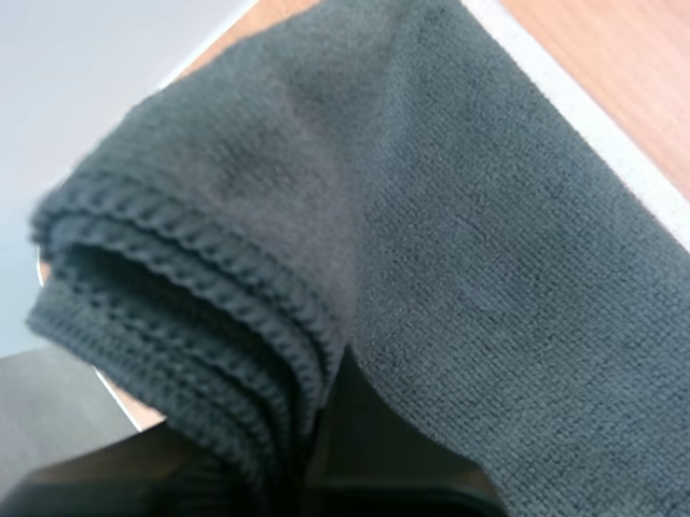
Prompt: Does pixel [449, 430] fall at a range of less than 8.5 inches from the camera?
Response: Yes

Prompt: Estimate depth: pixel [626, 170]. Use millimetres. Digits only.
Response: 157

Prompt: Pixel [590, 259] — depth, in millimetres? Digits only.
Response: 158

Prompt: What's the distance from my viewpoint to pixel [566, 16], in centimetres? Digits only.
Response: 16.0

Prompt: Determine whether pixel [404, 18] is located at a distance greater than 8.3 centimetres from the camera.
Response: Yes

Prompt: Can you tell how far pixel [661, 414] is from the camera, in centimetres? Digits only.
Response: 15.1

